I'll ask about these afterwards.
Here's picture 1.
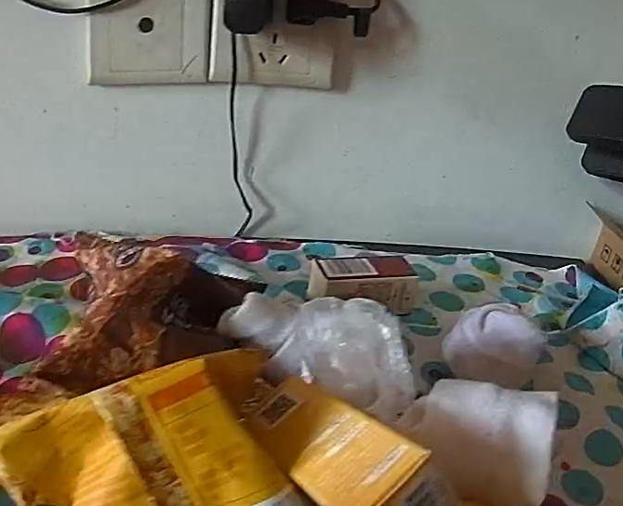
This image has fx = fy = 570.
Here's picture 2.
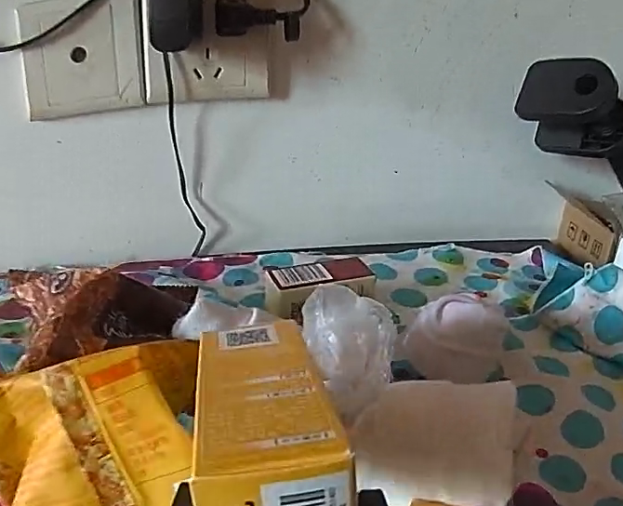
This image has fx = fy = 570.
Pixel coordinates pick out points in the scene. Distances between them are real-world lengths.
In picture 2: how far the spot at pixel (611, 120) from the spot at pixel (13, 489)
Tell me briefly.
roughly 432 millimeters
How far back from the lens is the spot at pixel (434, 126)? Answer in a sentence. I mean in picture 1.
It's about 426 millimeters away.
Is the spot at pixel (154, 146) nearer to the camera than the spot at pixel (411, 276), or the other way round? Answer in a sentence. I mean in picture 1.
I'd say the spot at pixel (411, 276).
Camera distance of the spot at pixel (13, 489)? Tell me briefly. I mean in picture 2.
Close to 184 millimeters.
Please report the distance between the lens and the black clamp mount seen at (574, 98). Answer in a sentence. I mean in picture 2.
It's 364 millimeters away.
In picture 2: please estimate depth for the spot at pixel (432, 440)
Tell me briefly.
Looks like 192 millimeters.
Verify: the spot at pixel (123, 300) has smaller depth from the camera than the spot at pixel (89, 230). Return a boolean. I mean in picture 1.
true
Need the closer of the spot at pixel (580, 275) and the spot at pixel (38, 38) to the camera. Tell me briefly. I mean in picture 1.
The spot at pixel (38, 38), it seems.
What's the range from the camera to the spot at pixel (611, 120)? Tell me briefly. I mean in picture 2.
Roughly 376 millimeters from the viewpoint.
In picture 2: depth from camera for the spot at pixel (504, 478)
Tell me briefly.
186 millimeters.
